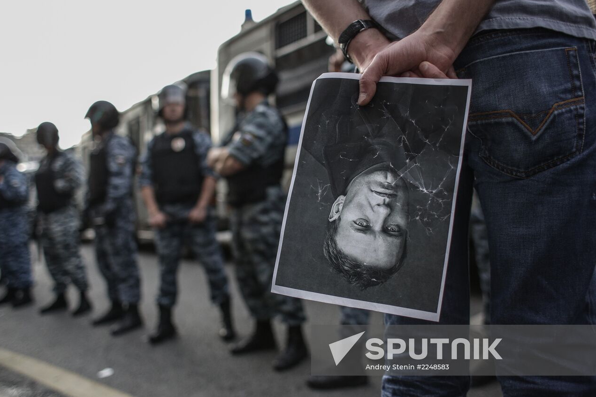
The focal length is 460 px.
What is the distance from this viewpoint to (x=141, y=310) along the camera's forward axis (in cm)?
405

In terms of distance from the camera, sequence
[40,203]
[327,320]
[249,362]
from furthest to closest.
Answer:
[40,203] > [327,320] > [249,362]

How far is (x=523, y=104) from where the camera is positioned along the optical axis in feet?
2.71

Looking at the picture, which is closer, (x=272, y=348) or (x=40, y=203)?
(x=272, y=348)

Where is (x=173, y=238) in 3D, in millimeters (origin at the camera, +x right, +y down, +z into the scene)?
(-885, 286, 3230)

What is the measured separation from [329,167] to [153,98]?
696 cm

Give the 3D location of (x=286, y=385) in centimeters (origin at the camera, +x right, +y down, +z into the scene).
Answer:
(-6, 93, 227)

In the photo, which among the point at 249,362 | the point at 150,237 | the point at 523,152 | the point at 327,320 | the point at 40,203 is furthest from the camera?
the point at 150,237

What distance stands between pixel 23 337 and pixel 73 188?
4.47 ft

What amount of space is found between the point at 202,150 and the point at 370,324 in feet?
5.74

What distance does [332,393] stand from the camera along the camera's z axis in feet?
7.00

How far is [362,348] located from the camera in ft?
7.62

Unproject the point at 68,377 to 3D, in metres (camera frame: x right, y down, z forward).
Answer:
(-1.22, 0.95, 2.39)

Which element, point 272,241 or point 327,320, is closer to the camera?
point 272,241

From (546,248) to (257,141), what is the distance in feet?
6.26

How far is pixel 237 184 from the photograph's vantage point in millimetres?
2695

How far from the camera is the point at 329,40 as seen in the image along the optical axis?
3.87 metres

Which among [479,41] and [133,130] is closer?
[479,41]

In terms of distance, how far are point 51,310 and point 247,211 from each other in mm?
2606

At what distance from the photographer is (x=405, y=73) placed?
0.87 meters

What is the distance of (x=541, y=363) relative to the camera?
2.76ft

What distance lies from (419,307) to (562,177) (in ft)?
1.12

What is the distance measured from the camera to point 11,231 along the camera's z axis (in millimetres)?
4753
